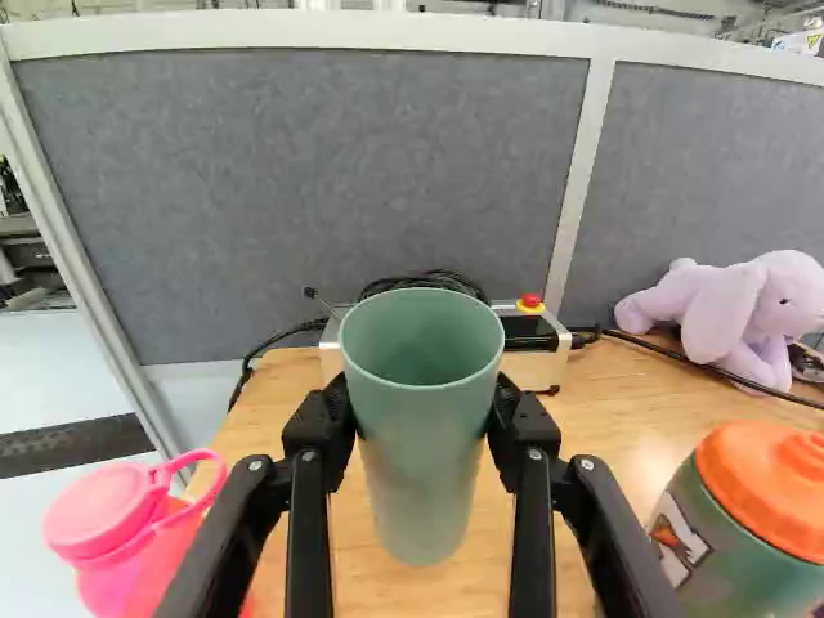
Grasp planning: width of the green cup?
[A] 6 cm [B] 3 cm
=> A
Which is farther out, the green cup or the red push button?
[A] the green cup [B] the red push button
=> B
What's the as-the-crow-flies distance from the red push button to the table?
[A] 20 cm [B] 43 cm
=> A
